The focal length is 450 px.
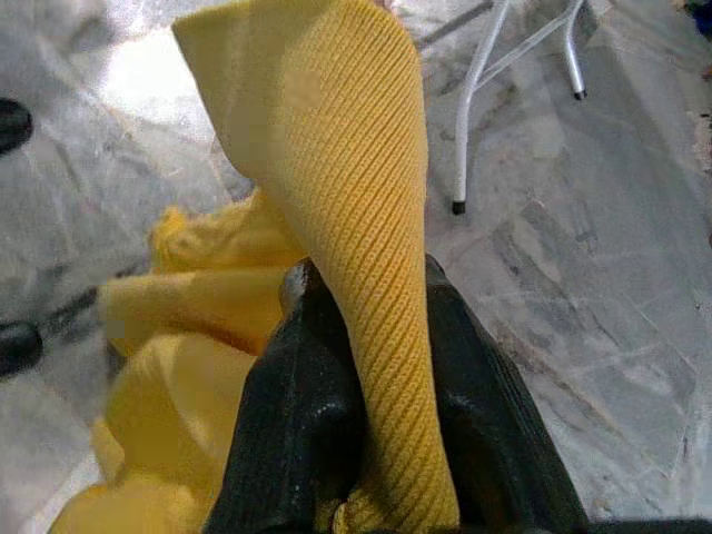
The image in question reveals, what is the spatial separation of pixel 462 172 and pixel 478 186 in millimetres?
95

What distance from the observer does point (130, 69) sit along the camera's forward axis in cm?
72.9

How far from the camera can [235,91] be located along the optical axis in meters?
0.09

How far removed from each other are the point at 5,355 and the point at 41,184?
24.6cm

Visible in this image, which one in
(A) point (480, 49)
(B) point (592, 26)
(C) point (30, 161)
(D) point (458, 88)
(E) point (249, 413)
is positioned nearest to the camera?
(E) point (249, 413)

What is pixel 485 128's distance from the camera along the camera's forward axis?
1020 millimetres

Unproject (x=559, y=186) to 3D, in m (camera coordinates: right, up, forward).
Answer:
(0.498, 0.186, 1.095)

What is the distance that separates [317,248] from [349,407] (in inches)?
0.91

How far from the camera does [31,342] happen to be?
0.62 m

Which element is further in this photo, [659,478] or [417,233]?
[659,478]

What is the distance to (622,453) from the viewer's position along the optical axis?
1072 mm

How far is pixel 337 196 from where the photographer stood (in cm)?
6.4

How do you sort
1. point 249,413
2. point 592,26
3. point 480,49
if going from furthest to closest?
point 592,26 → point 480,49 → point 249,413

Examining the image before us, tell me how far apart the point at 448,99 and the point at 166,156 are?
605 mm

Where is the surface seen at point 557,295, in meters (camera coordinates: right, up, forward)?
(0.473, -0.077, 1.047)

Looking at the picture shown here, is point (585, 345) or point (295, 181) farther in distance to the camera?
point (585, 345)

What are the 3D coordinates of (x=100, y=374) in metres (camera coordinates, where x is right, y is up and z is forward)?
(-0.372, -0.164, 0.655)

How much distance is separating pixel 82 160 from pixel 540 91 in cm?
101.2

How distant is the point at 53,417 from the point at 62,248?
23.9 cm

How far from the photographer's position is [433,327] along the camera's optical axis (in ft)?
0.21

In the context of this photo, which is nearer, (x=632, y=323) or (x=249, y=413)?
(x=249, y=413)

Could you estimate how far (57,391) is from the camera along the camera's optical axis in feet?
2.07

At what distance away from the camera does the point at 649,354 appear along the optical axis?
3.791 ft
